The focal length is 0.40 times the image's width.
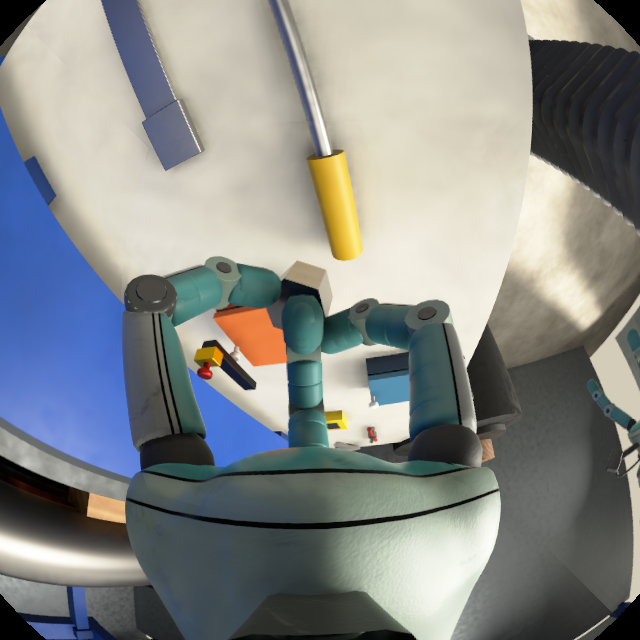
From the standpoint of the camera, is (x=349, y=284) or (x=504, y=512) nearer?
(x=349, y=284)

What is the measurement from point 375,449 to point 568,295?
2.479 m

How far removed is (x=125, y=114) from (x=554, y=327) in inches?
127.75

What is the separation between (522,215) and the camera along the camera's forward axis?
105.6 cm

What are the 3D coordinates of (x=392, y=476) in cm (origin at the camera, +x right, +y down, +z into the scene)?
(1.0, 2.2, 2.9)

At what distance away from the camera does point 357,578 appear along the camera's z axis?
0.017m

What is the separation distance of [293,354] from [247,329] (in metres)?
0.314

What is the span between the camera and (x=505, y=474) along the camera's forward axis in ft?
5.848

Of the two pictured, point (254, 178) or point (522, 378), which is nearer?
point (254, 178)

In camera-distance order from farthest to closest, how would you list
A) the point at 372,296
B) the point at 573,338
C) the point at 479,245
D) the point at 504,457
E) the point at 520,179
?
the point at 573,338 > the point at 504,457 > the point at 372,296 > the point at 479,245 > the point at 520,179

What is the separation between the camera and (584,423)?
166.9 centimetres

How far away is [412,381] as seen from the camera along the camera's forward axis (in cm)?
6.9

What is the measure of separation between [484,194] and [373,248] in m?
0.194

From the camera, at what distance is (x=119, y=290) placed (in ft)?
1.377

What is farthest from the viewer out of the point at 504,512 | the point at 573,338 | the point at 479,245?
the point at 573,338

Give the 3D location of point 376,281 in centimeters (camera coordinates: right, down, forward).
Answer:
(9.6, -6.5, 42.0)

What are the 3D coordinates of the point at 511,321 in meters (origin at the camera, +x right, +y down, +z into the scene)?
(1.688, 0.013, 1.796)

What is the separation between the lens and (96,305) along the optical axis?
0.304 meters

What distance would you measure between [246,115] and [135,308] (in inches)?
11.10

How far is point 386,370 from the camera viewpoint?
1.879 ft

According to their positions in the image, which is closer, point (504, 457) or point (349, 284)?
point (349, 284)

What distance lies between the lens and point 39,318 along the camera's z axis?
0.194 m

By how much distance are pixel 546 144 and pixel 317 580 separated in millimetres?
861
